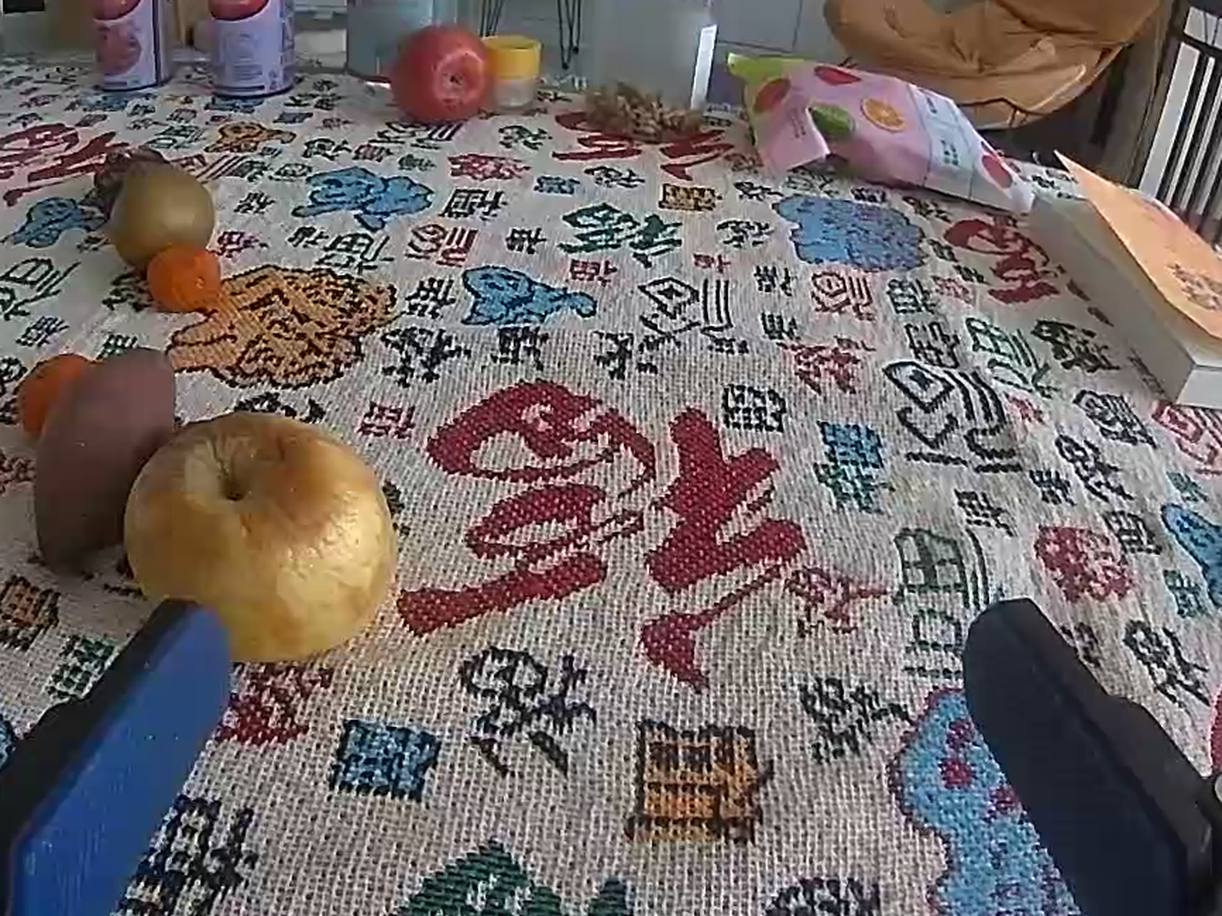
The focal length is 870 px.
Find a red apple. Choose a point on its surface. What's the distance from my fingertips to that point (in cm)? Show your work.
Where the fingertips would meet: pixel (598, 594), depth ≈ 12.9 cm
Red apple: pixel (440, 82), depth ≈ 52.0 cm
Ahead = object depth − fingertip depth = 52.0 − 12.9 = 39.1 cm
Right of the fingertips ≈ -9.5 cm
Down from the fingertips ≈ -20.7 cm
Straight-line distance = √(ahead² + right² + down²) = √(39.1² + (-9.5)² + (-20.7)²) = 45.2 cm
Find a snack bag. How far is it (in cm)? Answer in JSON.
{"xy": [903, 133], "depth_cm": 51.7}
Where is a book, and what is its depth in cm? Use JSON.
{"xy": [1217, 349], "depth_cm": 34.3}
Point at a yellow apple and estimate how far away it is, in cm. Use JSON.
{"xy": [253, 515], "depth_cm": 18.1}
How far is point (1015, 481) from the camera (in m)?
0.292
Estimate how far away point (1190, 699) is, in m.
0.205
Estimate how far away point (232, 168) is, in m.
0.460
